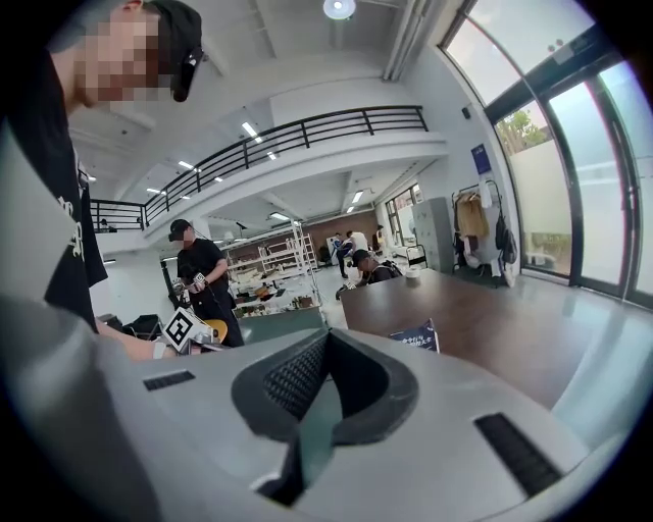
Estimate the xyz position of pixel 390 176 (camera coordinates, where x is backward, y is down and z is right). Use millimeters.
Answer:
(-4296, -2500, 1906)

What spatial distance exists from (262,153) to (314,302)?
10.930ft

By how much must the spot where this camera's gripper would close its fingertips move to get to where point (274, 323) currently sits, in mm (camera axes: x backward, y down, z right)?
(-2500, 1164, -977)

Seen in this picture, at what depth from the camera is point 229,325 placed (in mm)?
1297

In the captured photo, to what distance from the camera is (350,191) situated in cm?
450.0

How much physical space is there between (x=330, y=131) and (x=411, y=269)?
309.8cm

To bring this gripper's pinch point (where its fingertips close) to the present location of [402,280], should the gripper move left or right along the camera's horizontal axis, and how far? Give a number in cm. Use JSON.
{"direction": "right", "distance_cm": 58.2}

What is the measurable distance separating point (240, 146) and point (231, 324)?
3.67m

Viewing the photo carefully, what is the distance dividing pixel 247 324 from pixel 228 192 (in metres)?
2.71

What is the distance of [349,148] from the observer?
2.39 m

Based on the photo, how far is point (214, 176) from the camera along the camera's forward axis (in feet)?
9.44

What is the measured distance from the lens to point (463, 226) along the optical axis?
7.035 ft

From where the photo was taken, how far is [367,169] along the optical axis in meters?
3.46

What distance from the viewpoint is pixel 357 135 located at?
261.7 centimetres

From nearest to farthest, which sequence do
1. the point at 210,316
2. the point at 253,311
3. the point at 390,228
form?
the point at 210,316 < the point at 253,311 < the point at 390,228

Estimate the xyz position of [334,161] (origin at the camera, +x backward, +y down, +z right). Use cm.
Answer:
(-250.8, -171.8, 9.4)

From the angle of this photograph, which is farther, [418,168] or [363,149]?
[418,168]

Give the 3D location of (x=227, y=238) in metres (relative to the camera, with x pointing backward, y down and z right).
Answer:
(-3.319, -0.463, -2.458)

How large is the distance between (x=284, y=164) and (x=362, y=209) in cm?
385.9

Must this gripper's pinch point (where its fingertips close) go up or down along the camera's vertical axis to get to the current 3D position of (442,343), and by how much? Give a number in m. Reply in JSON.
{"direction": "down", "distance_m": 0.256}

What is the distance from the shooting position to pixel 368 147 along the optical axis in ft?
7.95

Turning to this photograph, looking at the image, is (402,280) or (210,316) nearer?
(402,280)

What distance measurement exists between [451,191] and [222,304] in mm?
4329

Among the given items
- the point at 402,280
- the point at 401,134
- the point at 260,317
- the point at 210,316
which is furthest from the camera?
the point at 260,317

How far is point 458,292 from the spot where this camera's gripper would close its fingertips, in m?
0.97

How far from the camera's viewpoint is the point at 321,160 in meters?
2.51
